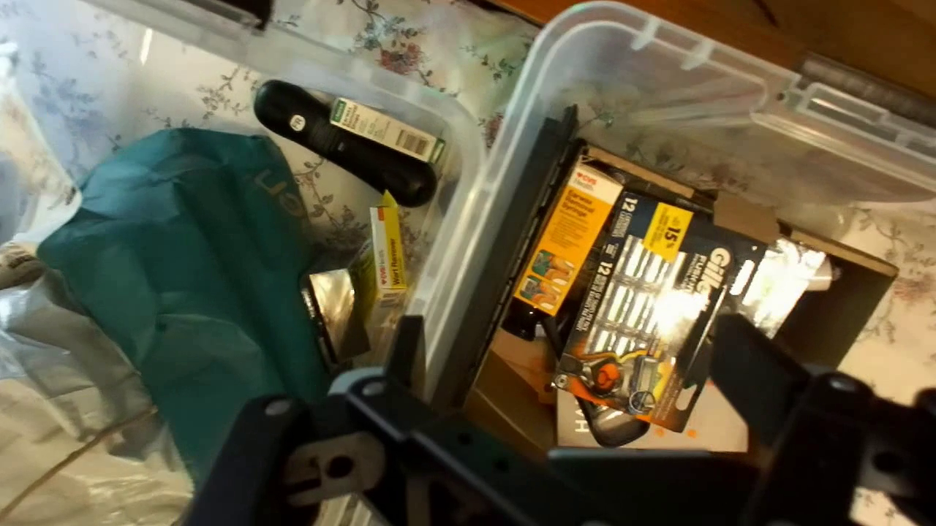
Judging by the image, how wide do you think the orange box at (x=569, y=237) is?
4.6 cm.
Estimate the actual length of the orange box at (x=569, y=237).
13.3 cm.
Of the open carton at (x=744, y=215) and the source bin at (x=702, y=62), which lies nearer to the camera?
The source bin.
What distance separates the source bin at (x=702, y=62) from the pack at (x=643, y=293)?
25.4 cm.
